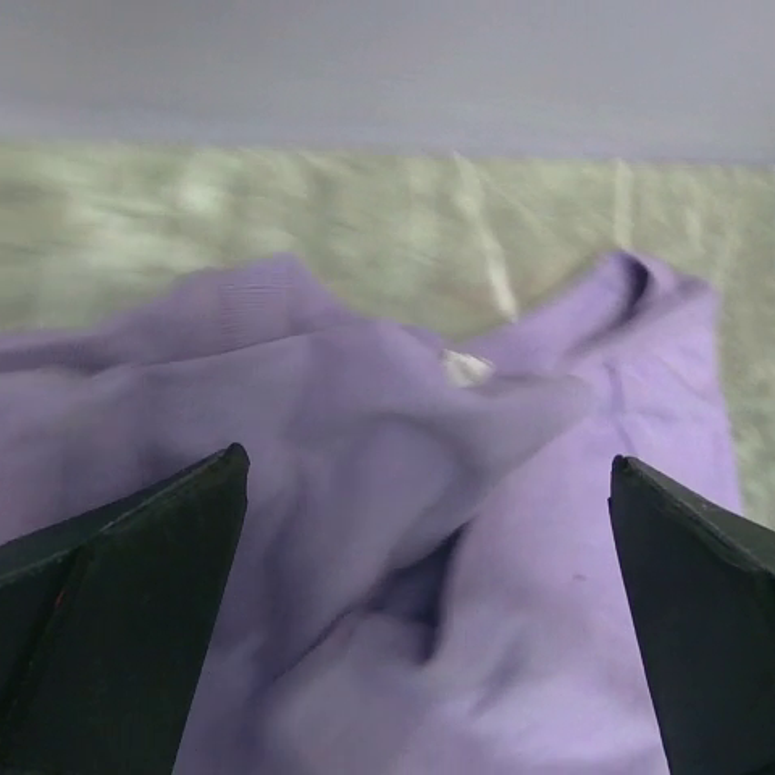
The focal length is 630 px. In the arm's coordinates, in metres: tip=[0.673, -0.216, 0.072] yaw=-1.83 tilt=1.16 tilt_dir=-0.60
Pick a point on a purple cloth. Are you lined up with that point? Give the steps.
Purple cloth: pixel (427, 612)
Spot straight below the gripper: (360, 470)
Gap right in the picture ~ 0.029 m
Gap up in the picture ~ -0.042 m
Picture right, in the arm's axes = (cos(yaw), sin(yaw)) = (cos(-1.83), sin(-1.83)) = (-0.256, -0.967)
Picture up, in the arm's axes = (-sin(yaw), cos(yaw)) = (0.967, -0.256)
Move = gap right * picture right + gap up * picture up = 0.029 * (-0.256, -0.967) + (-0.042) * (0.967, -0.256) = (-0.048, -0.017) m
Goal = tip + move = (0.673, -0.216) + (-0.048, -0.017) = (0.625, -0.233) m
Length of the move = sqrt((-0.048)**2 + (-0.017)**2) = 0.051 m
Lined up (within 0.02 m)? 0.051 >= 0.02, so no
